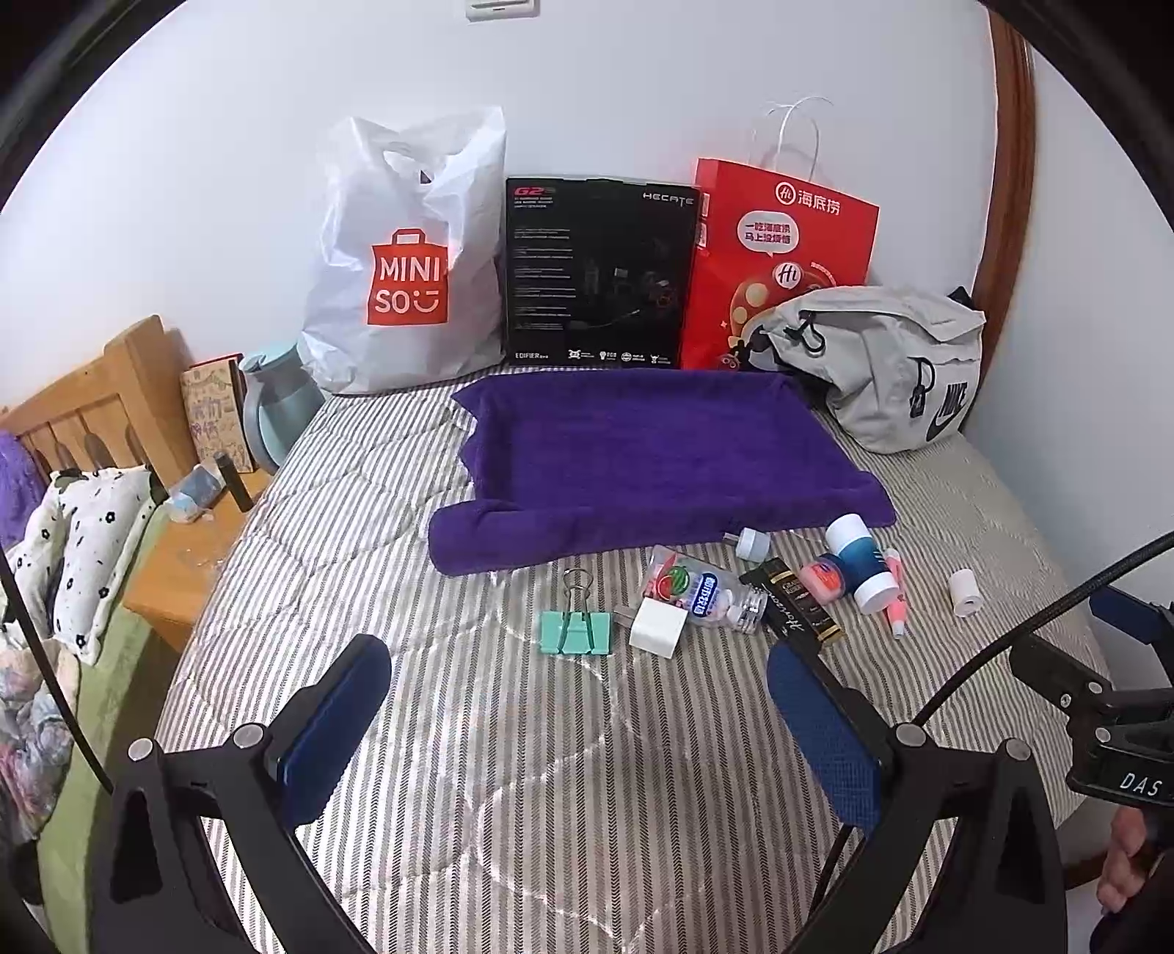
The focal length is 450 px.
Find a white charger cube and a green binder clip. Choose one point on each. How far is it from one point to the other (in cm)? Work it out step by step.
White charger cube: at (659, 626), depth ≈ 25.4 cm
Green binder clip: at (577, 632), depth ≈ 26.6 cm
Difference across the image ≈ 4.8 cm
Depth difference = 26.6 − 25.4 = 1.2 cm
Distance = √(difference across the image² + depth difference²) = √(4.8² + 1.2²) = 4.9 cm
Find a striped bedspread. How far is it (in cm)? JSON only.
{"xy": [514, 793], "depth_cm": 20.1}
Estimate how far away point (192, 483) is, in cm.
55.1
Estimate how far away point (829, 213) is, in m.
0.374
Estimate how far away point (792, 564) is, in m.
0.320
